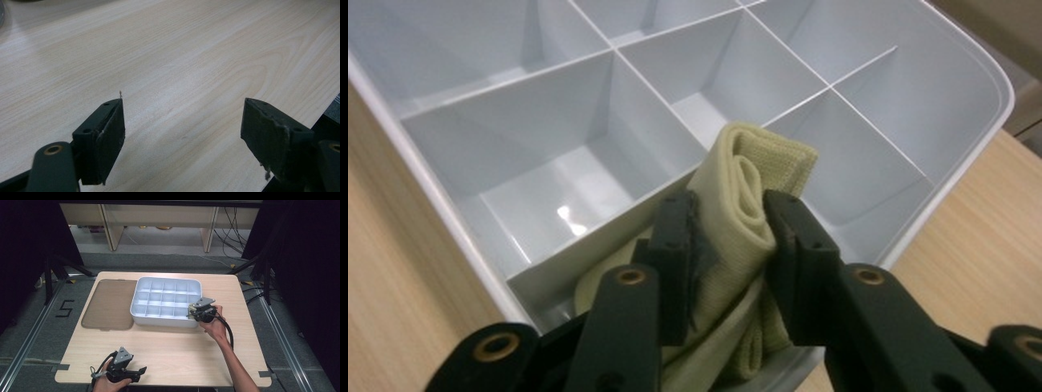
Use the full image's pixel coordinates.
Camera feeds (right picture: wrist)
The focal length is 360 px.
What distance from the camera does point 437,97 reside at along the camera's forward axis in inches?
6.77

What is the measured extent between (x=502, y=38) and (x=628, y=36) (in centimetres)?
8.0

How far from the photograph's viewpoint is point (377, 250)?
137mm

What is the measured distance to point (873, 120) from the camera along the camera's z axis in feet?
0.76

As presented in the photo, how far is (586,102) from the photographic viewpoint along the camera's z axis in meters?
0.15

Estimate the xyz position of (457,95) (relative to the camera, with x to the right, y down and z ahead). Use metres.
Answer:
(-0.118, -0.050, 0.176)

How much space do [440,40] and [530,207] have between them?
8.3 cm

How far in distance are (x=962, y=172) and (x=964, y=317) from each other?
0.403ft

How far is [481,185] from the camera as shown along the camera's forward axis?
15.1 centimetres

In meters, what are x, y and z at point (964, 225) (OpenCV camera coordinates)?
(0.180, 0.019, 0.236)

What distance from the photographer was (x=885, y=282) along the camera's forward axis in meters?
0.06

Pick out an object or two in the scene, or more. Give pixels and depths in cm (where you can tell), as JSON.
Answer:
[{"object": "white divided tray", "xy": [993, 105], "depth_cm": 16.9}, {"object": "rolled pale yellow-green cloth", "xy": [750, 188]}]

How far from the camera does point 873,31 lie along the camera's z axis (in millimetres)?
213

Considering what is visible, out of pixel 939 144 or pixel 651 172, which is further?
pixel 939 144

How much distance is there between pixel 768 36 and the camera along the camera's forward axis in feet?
0.59

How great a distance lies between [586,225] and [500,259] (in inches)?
1.44

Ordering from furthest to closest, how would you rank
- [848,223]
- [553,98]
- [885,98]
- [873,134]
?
1. [885,98]
2. [848,223]
3. [873,134]
4. [553,98]

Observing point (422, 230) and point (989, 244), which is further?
point (989, 244)
